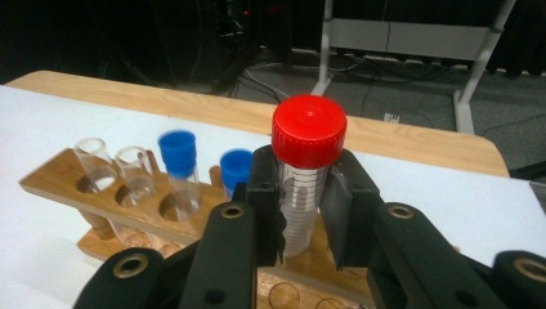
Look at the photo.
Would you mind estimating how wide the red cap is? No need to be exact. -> 0.02m.
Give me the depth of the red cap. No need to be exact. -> 0.07m.
